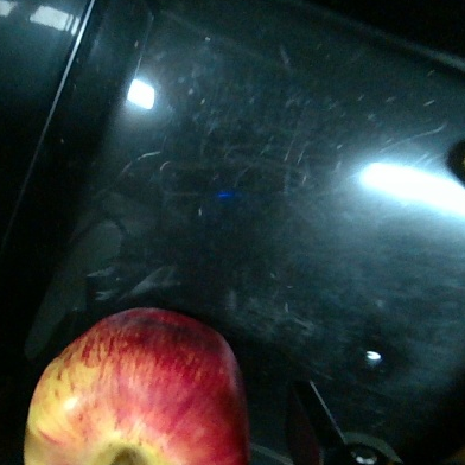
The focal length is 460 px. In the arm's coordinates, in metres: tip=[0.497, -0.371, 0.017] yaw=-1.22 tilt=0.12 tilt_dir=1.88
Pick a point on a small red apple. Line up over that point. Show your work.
Small red apple: at (138, 415)
Going straight down, the gripper lands at: (151, 407)
Error right in the picture ~ 0.006 m, after correcting for the viewing angle (in raw pixels, the point is left of the landing spot)
Error up in the picture ~ 0.019 m
Picture right, in the arm's axes = (cos(yaw), sin(yaw)) = (cos(-1.22), sin(-1.22)) = (0.344, -0.939)
Picture up, in the arm's axes = (-sin(yaw), cos(yaw)) = (0.939, 0.344)
Move = error right * picture right + error up * picture up = 0.006 * (0.344, -0.939) + 0.019 * (0.939, 0.344) = (0.020, 0.001) m
Target = tip + move = (0.497, -0.371) + (0.020, 0.001) = (0.517, -0.370) m
Distance to move = sqrt(0.020**2 + 0.001**2) = 0.02002 m
Lined up to begin with (within 0.02 m)? 0.02002 >= 0.02, so no
